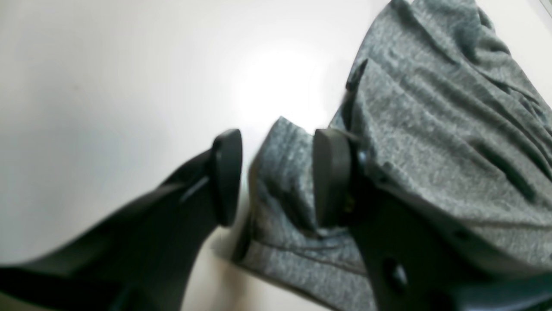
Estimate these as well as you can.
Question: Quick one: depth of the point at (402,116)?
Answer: 22.7 cm

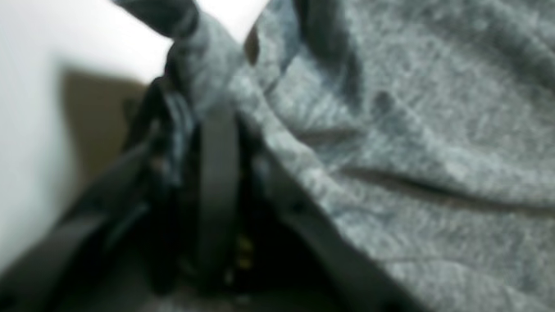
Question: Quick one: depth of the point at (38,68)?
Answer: 14.1 cm

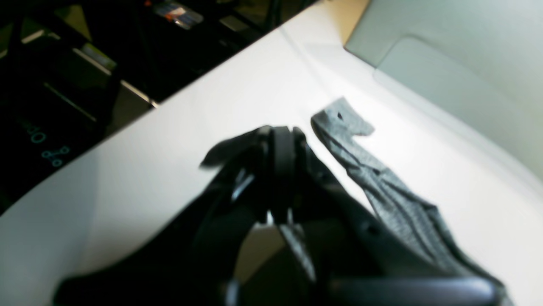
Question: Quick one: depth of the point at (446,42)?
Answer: 51.6 cm

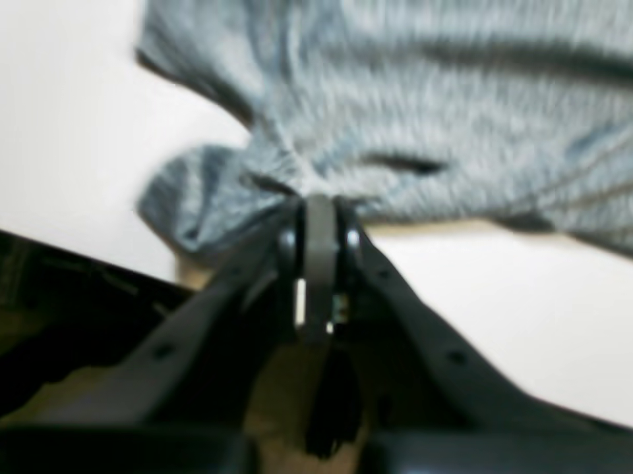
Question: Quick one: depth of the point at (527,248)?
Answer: 16.0 cm

